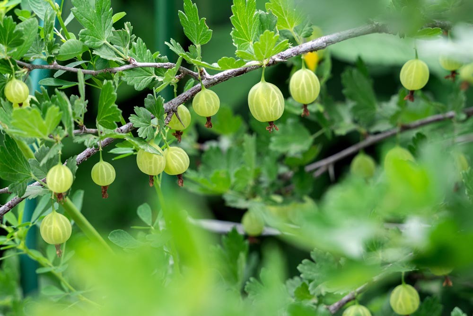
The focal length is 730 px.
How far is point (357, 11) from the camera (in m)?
0.18
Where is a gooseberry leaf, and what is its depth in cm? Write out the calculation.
Position in the image: (360, 95)
Endpoints: (350, 67), (370, 124)
Apparent span = √((370 − 350)² + (124 − 67)²) = 60 px
Physical span ≈ 3.5 cm
Depth = focal length × physical span ÷ apparent span = 730 × 3.5 ÷ 60 = 42.6 cm
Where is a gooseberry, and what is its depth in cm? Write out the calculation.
Position in the image: (266, 103)
Endpoints: (261, 77), (272, 130)
Apparent span = √((272 − 261)² + (130 − 77)²) = 54 px
Physical span ≈ 2.1 cm
Depth = focal length × physical span ÷ apparent span = 730 × 2.1 ÷ 54 = 28.4 cm
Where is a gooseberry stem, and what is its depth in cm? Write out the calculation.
Position in the image: (84, 224)
Endpoints: (64, 202), (111, 252)
Apparent span = √((111 − 64)² + (252 − 202)²) = 69 px
Physical span ≈ 3.1 cm
Depth = focal length × physical span ÷ apparent span = 730 × 3.1 ÷ 69 = 32.8 cm
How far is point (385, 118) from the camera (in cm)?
43.7
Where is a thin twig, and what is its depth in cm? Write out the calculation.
Position in the image: (107, 70)
Endpoints: (16, 63), (198, 74)
Apparent span = √((198 − 16)² + (74 − 63)²) = 182 px
Physical span ≈ 6.9 cm
Depth = focal length × physical span ÷ apparent span = 730 × 6.9 ÷ 182 = 27.7 cm
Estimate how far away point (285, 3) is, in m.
0.28
